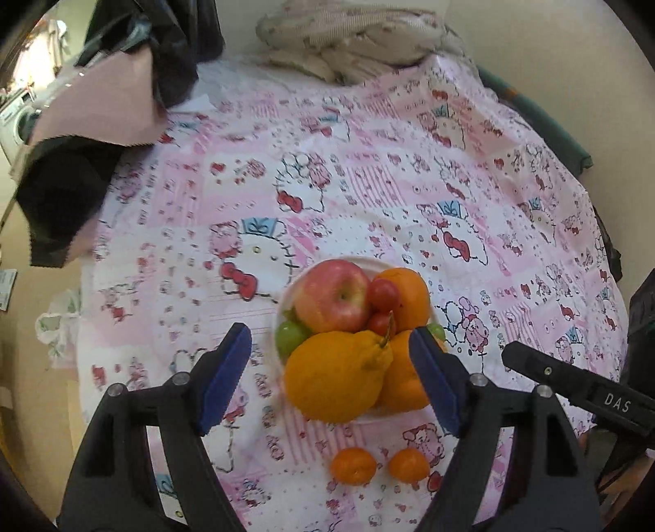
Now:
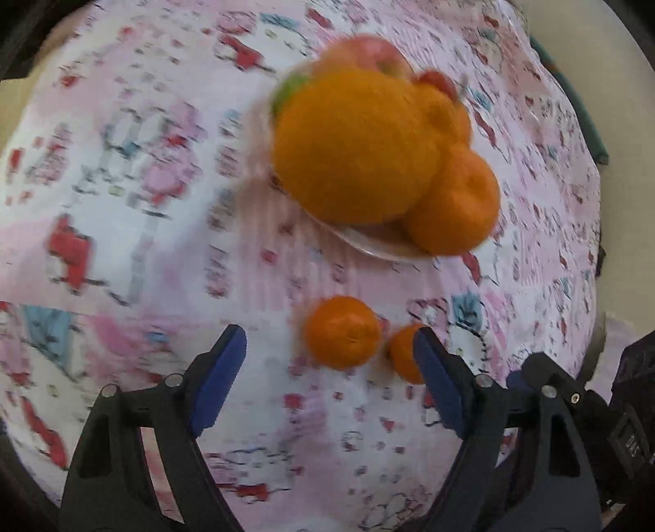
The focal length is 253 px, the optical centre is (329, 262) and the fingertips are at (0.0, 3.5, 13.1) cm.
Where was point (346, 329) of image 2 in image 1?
[352, 467]
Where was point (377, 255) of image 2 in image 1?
[367, 421]
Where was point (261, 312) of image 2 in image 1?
[305, 463]
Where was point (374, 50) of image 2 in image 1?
[334, 278]
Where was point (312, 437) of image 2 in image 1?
[348, 520]
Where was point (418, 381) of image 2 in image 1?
[419, 479]
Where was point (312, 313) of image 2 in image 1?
[333, 460]
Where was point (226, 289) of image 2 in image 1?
[282, 455]
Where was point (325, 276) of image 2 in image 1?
[339, 436]
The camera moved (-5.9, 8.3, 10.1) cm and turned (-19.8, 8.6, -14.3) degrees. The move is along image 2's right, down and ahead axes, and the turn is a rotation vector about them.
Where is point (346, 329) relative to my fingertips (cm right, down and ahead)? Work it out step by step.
In image 1: (352, 467)
Lens distortion: too large to triangulate
Depth ~ 13.1 cm
Right of the camera = (x - centre x) * depth / focal length = (346 - 329) * 13.1 / 253 = 0.9 cm
Down from the camera = (y - centre y) * depth / focal length = (329 - 262) * 13.1 / 253 = 3.5 cm
Offset = (right, down, depth) - fingertips = (0.9, 3.5, 13.1) - (0.0, 3.5, 13.1) = (0.9, 0.0, 0.0) cm
Between the fingers? yes
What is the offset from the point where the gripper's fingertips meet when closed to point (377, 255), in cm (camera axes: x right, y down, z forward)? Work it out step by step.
In image 1: (367, 421)
Lens distortion: significant, but it mostly cancels in the depth
Without the rotation = (367, 421) rotated by (19.8, -8.6, 14.3) degrees = (301, 317)
Parallax in x = 301 - 377 = -76 px
Pixels from centre = 301 - 329 = -28 px
Depth = (focal length * move right - pixels from centre * move ahead) / parallax = (253 * (-5.9) - (-28) * 10.1) / (-76) = (-1492.7 - (-282.8)) / (-76) = -1209.9 / (-76) = 15.9 cm
Right of the camera = (x - centre x) * depth / focal length = (377 - 329) * 15.9 / 253 = 3.0 cm
Down from the camera = (y - centre y) * depth / focal length = (255 - 262) * 15.9 / 253 = -0.4 cm
Offset = (right, down, depth) - fingertips = (3.0, -0.4, 15.9) - (0.0, 3.5, 13.1) = (3.0, -3.9, 2.8) cm
Between the fingers? no
